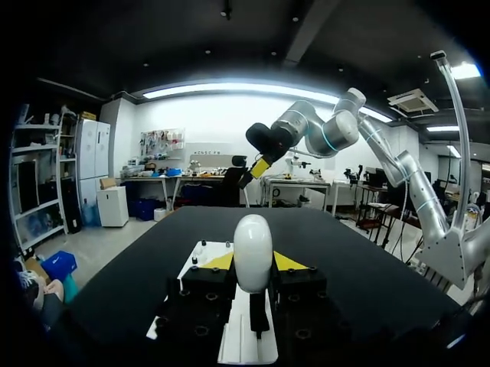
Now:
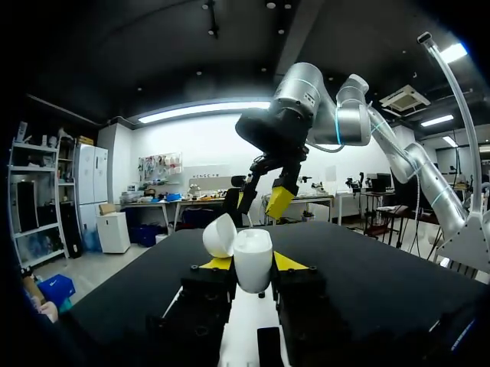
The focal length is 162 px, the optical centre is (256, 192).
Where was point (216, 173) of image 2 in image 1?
[217, 151]
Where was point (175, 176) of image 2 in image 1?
[177, 151]
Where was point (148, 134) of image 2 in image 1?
[152, 109]
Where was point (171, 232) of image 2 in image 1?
[169, 206]
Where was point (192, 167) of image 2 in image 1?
[194, 144]
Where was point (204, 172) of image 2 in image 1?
[206, 149]
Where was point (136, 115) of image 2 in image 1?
[141, 91]
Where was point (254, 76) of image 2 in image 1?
[264, 59]
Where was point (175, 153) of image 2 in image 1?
[178, 129]
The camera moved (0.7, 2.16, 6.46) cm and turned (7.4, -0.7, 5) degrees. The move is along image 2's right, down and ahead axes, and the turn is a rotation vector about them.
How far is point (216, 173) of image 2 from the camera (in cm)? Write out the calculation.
Match in image 1: (217, 151)
Lens distortion: small
With the camera's turn undone = (217, 151) rotated by (-7.4, 0.7, -5) degrees = (217, 176)
Parallax in y = 176 - 173 = 3 px, too small to triangulate
Depth by eye ~ 304.4 cm
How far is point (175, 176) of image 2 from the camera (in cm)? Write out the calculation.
Match in image 1: (177, 151)
Lens distortion: too large to triangulate
Depth by eye ~ 298.5 cm
